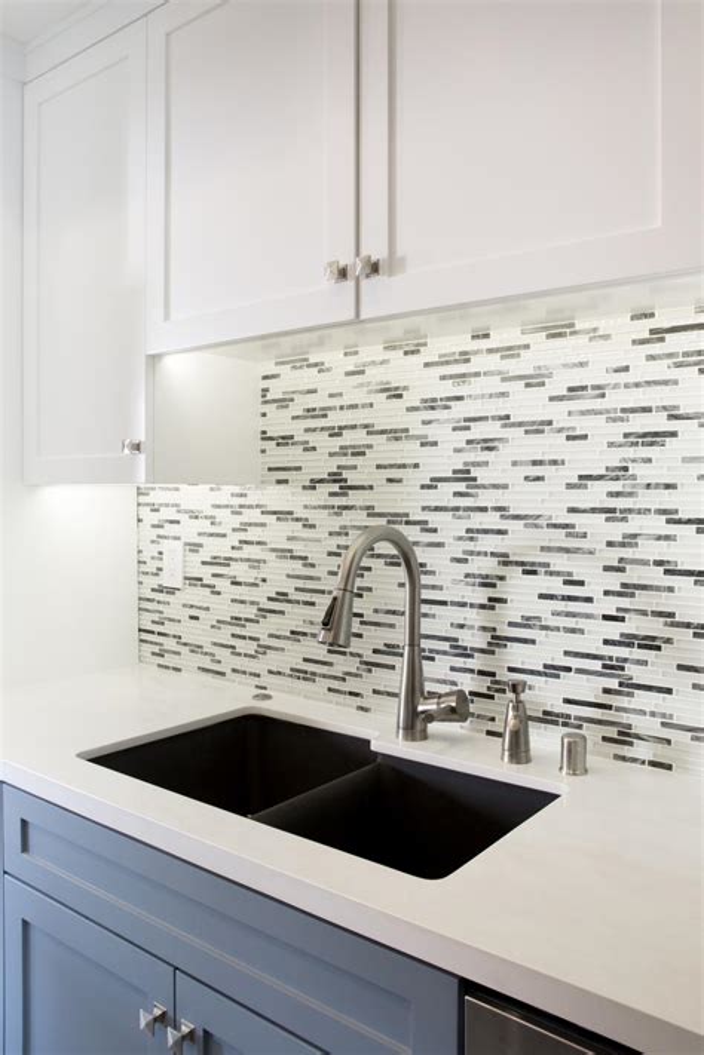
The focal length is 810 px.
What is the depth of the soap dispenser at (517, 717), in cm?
135.4
